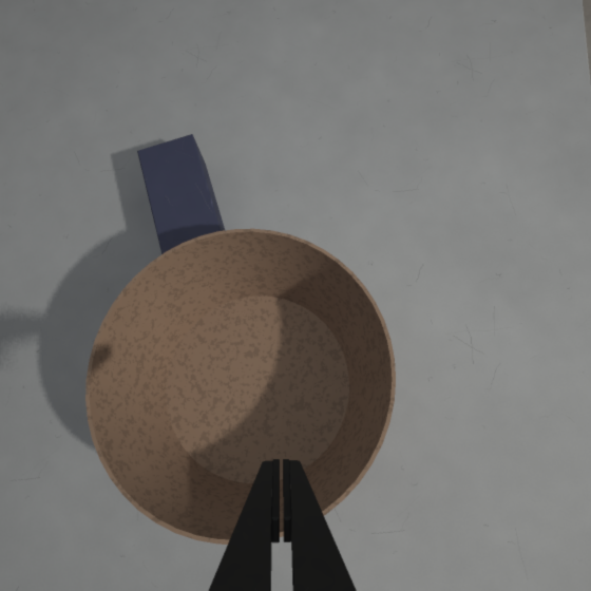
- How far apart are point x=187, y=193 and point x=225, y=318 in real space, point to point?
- 8 cm
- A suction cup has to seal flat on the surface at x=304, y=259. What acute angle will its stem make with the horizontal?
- 14°
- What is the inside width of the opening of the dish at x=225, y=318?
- 14 cm
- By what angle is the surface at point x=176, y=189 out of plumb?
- 90°
